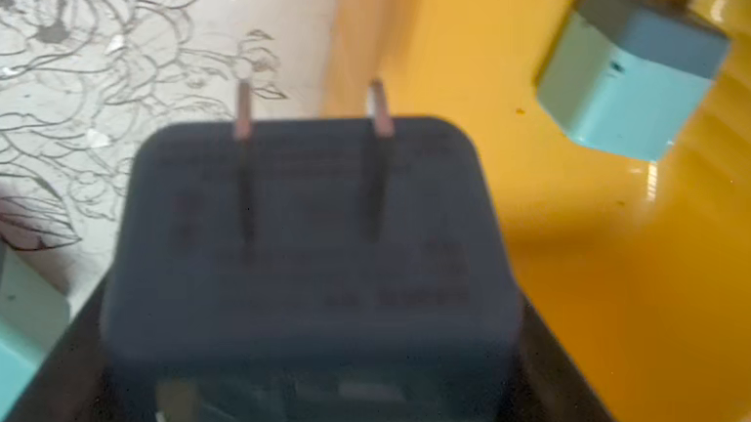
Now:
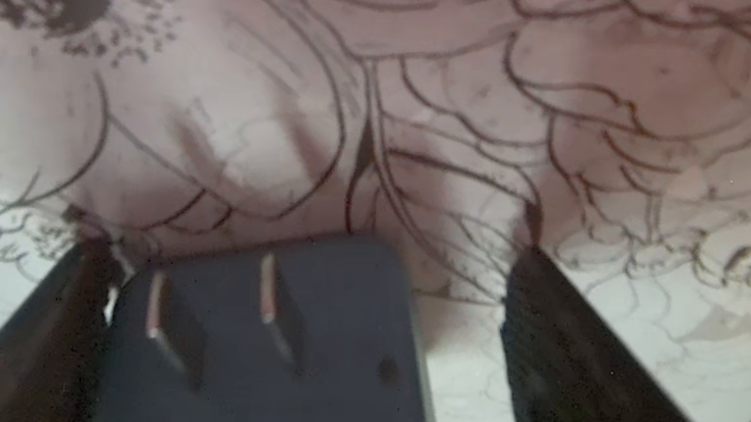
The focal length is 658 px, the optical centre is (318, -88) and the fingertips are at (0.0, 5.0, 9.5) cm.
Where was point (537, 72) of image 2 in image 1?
out of view
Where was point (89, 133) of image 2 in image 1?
out of view
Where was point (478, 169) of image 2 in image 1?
out of view
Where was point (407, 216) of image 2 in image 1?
out of view
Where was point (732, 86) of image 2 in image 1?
[63, 89]
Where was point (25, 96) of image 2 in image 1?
out of view
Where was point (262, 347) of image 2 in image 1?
out of view
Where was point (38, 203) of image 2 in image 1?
out of view
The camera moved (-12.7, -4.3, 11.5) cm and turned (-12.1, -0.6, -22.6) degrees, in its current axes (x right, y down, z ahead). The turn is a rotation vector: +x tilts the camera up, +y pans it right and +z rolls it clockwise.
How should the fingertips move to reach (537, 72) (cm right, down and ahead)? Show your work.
Match in image 1: out of view, so can't triangulate
Estimated depth ≈ 7.6 cm
Right of the camera ≈ 2.6 cm
Down from the camera ≈ 1.7 cm
Offset = (right, down, depth) - fingertips = (2.6, 1.7, 7.6) - (0.0, 5.0, 9.5) = (2.6, -3.3, -1.9) cm
Would the fingertips close on that exact spot? no
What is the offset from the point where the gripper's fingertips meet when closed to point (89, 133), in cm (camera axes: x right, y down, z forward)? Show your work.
Match in image 1: out of view, so can't triangulate
Estimated depth ≈ 8.0 cm
Right of the camera ≈ -2.8 cm
Down from the camera ≈ 2.5 cm
Offset = (right, down, depth) - fingertips = (-2.8, 2.5, 8.0) - (0.0, 5.0, 9.5) = (-2.8, -2.5, -1.5) cm
Would the fingertips close on that exact spot? no
